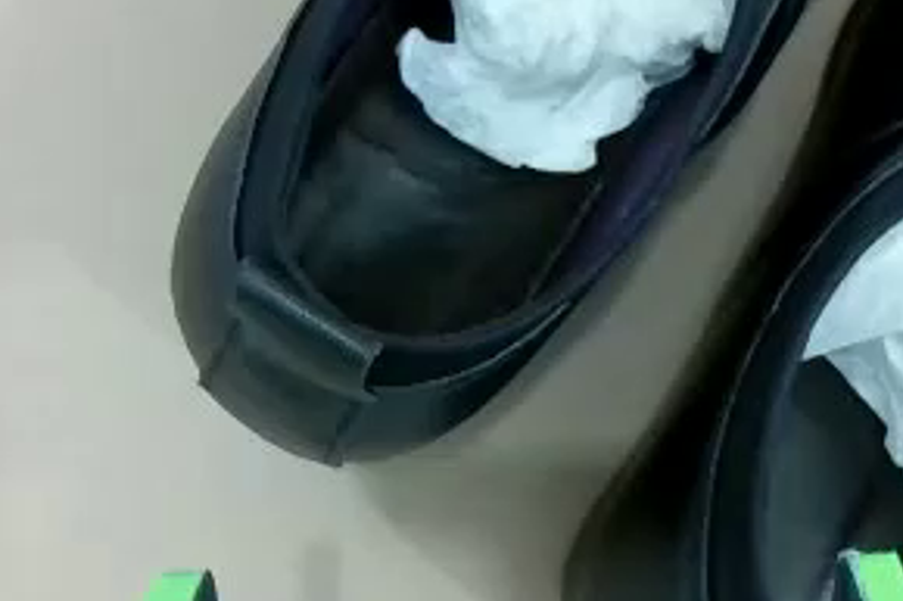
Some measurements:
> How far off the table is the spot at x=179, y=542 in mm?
0
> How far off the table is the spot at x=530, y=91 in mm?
62
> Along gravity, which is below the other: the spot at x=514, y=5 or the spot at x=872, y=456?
spot at x=872, y=456
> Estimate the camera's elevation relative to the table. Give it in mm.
256
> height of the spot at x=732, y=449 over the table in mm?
81
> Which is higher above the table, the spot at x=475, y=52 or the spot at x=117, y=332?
spot at x=475, y=52
